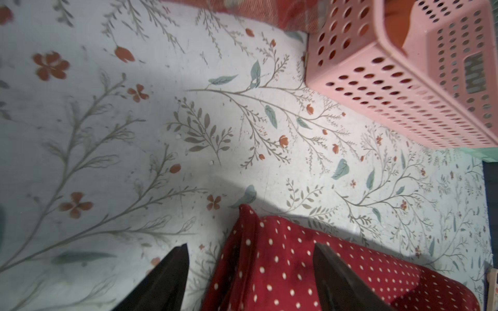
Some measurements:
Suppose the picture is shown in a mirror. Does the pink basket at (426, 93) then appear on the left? yes
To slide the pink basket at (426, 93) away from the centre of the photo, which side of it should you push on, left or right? left
